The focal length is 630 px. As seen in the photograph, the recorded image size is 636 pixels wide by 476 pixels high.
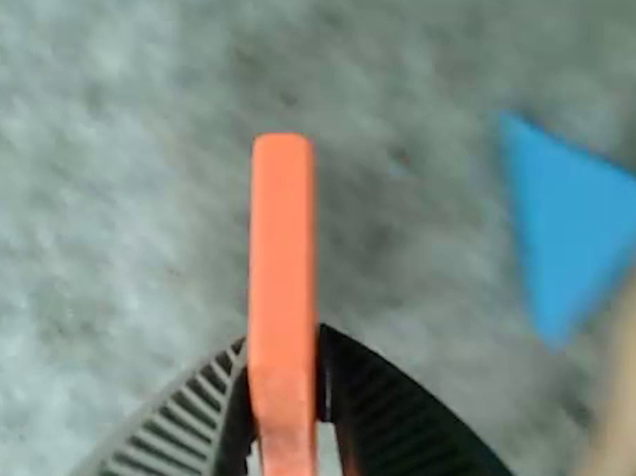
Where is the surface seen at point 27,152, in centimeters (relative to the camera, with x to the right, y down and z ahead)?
(-4.9, -1.4, 10.9)

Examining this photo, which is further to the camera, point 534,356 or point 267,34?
point 534,356

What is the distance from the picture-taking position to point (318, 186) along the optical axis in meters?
0.11

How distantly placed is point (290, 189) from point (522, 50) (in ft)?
0.14

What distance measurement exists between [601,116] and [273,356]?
67 millimetres

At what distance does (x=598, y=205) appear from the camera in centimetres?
10.3

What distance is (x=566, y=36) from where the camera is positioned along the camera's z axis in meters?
0.10

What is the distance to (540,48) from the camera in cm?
10.1

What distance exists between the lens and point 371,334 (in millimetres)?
128

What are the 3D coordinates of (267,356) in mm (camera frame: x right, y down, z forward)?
(-8, 18, 97)

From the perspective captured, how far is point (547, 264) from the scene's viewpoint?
0.11 meters

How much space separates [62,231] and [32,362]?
33mm

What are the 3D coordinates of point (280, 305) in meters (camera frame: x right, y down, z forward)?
(-0.006, 0.010, 0.098)

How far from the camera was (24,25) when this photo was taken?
0.326 ft

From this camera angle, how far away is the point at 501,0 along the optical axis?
9.7 cm

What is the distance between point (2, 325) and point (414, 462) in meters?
0.09

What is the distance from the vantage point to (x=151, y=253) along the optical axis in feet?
0.39

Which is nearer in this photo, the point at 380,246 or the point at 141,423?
the point at 141,423

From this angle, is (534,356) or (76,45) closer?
(76,45)

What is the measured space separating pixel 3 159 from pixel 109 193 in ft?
0.06

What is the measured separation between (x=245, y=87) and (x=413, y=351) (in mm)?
63
